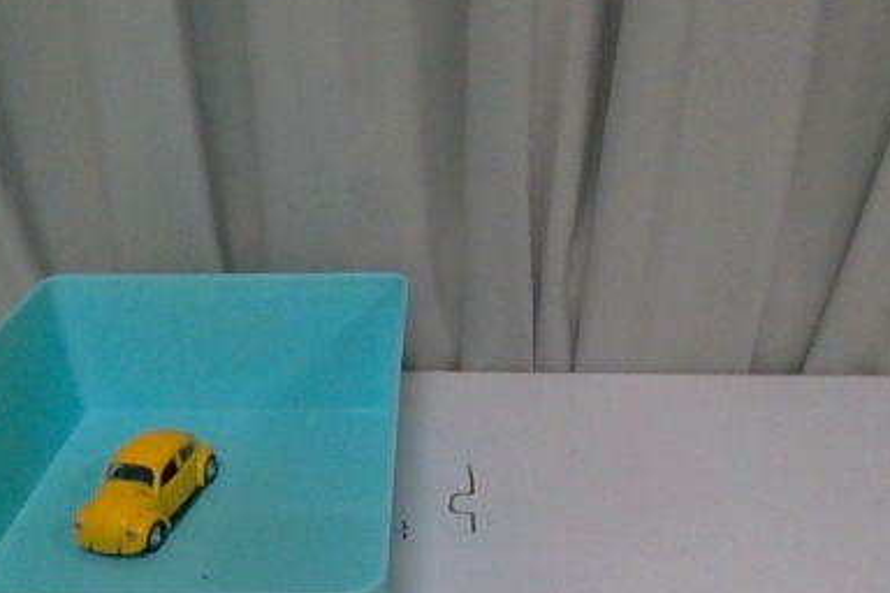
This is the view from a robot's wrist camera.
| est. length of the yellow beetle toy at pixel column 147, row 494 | 83 millimetres. |
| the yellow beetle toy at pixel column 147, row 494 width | 45 millimetres. |
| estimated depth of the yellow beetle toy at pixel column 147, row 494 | 499 millimetres. |
